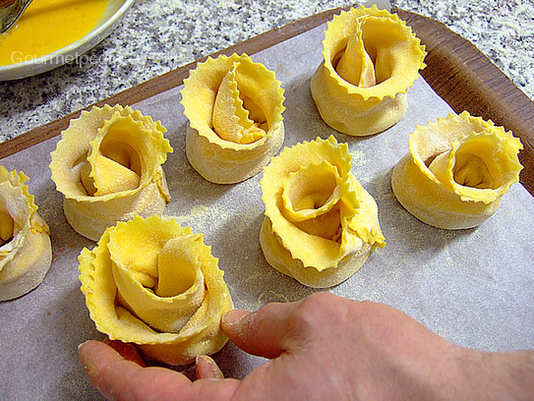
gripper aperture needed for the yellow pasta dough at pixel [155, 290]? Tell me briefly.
In reality, the yellow pasta dough at pixel [155, 290] is 7 centimeters wide.
